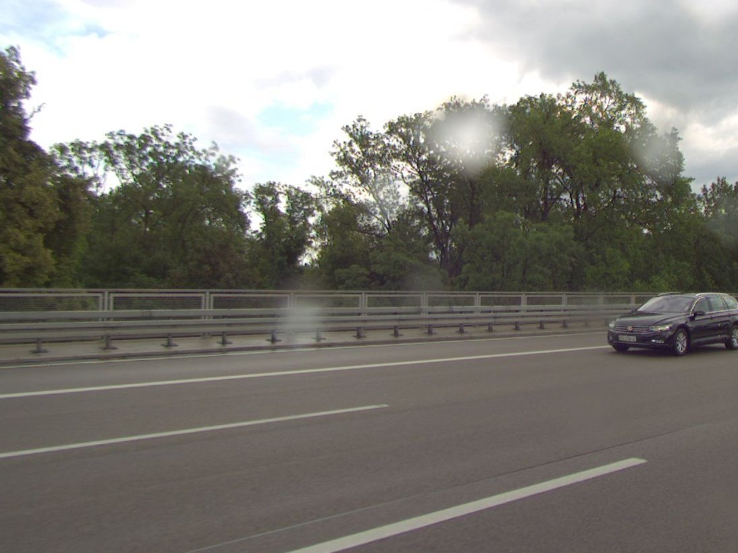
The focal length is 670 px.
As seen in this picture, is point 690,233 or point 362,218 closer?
point 690,233

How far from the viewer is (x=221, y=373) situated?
461 inches

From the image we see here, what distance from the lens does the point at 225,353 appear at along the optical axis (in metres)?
15.2

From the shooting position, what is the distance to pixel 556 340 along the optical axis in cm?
1888

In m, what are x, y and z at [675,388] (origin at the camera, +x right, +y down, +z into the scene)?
(4.64, 1.63, 9.62)

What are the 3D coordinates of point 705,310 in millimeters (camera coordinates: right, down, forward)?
(8130, 794, 15303)

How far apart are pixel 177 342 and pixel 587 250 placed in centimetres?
3044

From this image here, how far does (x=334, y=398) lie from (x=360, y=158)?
133 feet

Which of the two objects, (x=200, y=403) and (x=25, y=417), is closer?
(x=25, y=417)

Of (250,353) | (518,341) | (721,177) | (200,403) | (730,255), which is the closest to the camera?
(200,403)

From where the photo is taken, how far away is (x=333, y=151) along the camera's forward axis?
175 feet

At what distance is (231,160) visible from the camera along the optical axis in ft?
193

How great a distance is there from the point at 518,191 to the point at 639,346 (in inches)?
1025

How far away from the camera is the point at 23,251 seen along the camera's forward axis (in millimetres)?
32472

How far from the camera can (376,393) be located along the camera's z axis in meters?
9.39

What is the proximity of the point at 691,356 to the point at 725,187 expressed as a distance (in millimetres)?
40768

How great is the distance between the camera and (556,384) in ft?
33.1

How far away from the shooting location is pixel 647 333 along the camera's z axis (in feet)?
49.6

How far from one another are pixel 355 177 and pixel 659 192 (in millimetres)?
21962

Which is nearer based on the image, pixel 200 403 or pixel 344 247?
pixel 200 403

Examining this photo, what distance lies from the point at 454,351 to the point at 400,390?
5918mm

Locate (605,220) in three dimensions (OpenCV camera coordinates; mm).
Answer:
(15245, -3482, 41794)

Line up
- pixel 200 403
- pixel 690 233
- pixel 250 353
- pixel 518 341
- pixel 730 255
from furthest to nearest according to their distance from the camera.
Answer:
pixel 730 255, pixel 690 233, pixel 518 341, pixel 250 353, pixel 200 403
